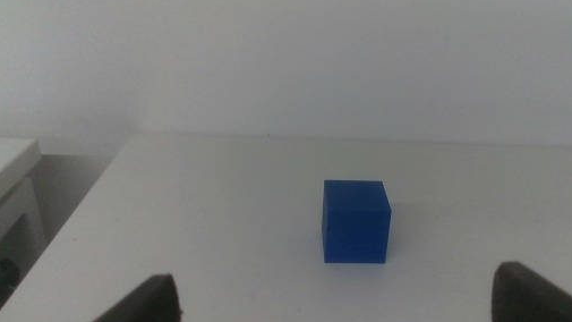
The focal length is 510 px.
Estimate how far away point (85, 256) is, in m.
0.405
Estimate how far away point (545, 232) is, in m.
0.469
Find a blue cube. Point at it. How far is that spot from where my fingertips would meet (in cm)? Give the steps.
Where the fingertips would meet: pixel (340, 308), depth ≈ 11.9 cm
Blue cube: pixel (358, 210), depth ≈ 38.8 cm
Forward = object depth − fingertip depth = 38.8 − 11.9 = 26.9 cm
Right of the fingertips ≈ 2.2 cm
Down from the fingertips ≈ -0.4 cm
Distance = √(forward² + right² + down²) = √(26.9² + 2.2² + (-0.4)²) = 27.0 cm
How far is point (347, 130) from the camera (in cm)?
62.9
